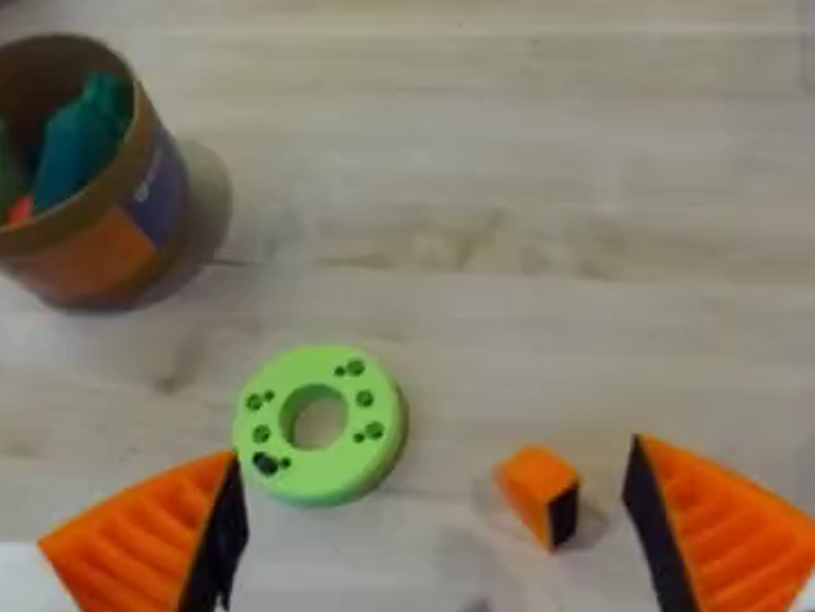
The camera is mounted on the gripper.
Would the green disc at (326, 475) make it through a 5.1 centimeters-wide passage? no
